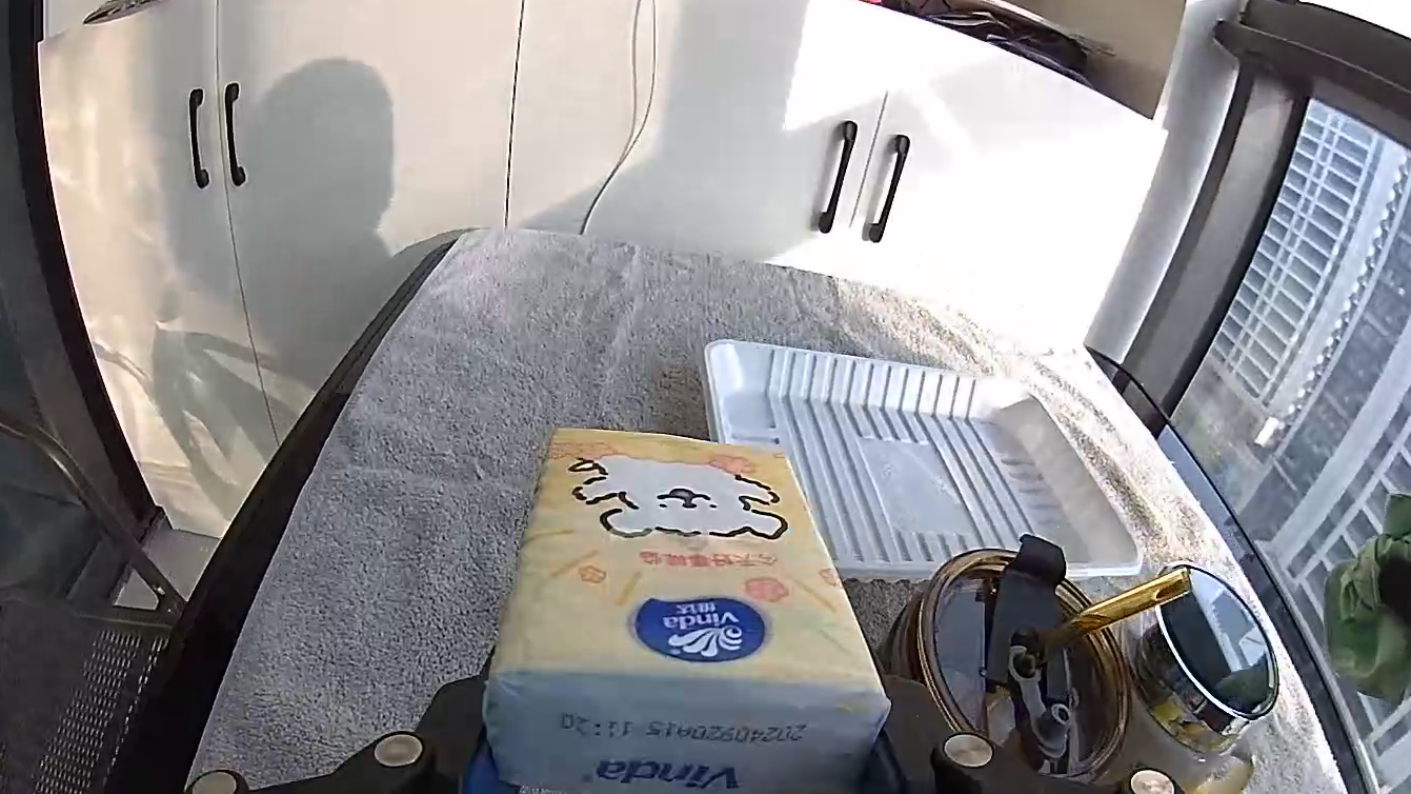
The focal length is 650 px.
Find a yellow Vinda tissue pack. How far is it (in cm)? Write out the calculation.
Position in the image: (679, 619)
Edge pixels: (507, 604), (863, 636)
Size in pixels = sqrt((863 - 507)^2 + (636 - 604)^2) = 357 px
Actual size: about 5.0 cm
Distance = focal length * actual size / size in pixels = 650 * 5.0 / 357 = 9.1 cm
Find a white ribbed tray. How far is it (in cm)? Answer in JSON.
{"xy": [904, 461], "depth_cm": 41.0}
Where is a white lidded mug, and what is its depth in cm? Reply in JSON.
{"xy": [1206, 671], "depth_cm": 15.4}
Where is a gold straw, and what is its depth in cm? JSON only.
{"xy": [1125, 607], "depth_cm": 14.7}
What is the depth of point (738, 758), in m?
0.079
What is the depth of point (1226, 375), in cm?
68.7
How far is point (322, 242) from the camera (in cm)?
67.4
